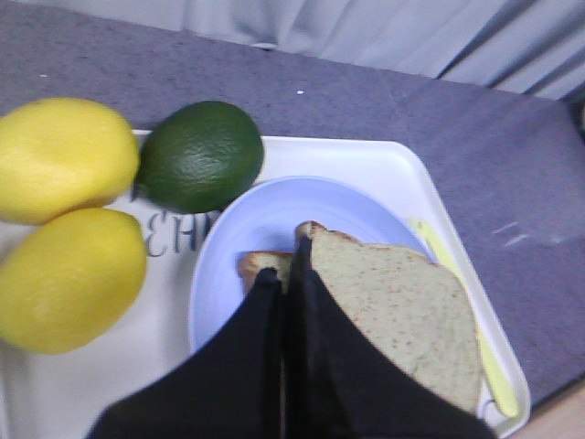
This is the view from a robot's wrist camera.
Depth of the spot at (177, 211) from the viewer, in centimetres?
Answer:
28.7 cm.
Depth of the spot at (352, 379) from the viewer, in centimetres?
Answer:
7.0 cm.
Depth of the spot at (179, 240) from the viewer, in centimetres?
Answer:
29.3 cm.
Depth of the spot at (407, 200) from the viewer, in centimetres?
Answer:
43.8 cm.
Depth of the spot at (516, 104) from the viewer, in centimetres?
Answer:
69.3 cm.
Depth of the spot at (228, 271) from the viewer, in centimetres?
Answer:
30.2 cm.
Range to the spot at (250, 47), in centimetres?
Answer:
42.6 cm.
